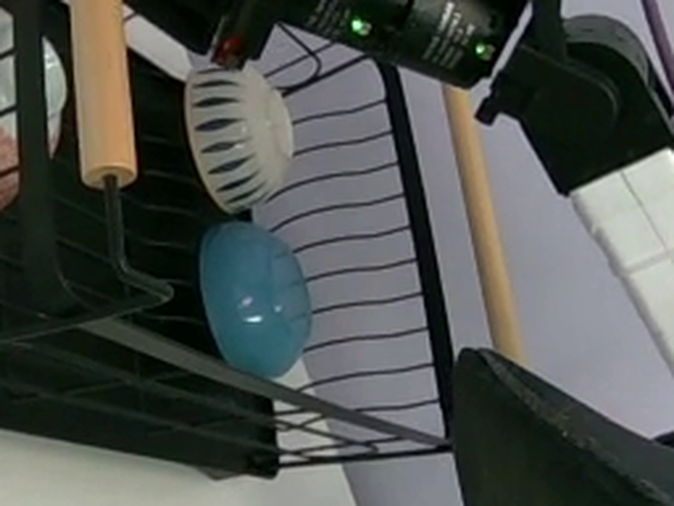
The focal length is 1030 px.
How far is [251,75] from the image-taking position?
2.431 ft

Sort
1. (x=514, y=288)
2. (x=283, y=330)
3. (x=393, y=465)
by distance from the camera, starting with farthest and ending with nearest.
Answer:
(x=393, y=465) → (x=514, y=288) → (x=283, y=330)

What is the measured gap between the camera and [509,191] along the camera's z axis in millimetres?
903

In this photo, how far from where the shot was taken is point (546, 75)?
1.612 feet

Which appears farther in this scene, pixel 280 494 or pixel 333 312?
pixel 333 312

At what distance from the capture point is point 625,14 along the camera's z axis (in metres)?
0.839

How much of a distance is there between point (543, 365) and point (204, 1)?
549 mm

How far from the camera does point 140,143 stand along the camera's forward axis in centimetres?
74.0

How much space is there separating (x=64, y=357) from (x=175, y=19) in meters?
0.201

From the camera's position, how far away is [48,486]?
0.596 metres

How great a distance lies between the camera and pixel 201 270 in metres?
0.677

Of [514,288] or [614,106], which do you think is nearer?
[614,106]

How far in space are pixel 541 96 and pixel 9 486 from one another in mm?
353

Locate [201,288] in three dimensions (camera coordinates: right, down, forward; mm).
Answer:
(-90, 23, 675)

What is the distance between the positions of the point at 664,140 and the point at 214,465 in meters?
0.375

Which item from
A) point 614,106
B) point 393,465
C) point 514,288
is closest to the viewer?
point 614,106

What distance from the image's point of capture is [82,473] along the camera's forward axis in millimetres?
627

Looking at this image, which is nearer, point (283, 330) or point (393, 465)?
point (283, 330)

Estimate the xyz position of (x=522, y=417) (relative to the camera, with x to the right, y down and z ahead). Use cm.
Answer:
(2.1, 1.9, 12.1)

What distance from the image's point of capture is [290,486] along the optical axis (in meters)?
0.864

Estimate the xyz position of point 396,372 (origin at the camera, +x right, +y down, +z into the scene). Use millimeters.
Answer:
(51, 109, 962)

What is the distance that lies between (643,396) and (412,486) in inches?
9.05

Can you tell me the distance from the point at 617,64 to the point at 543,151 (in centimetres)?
5.1
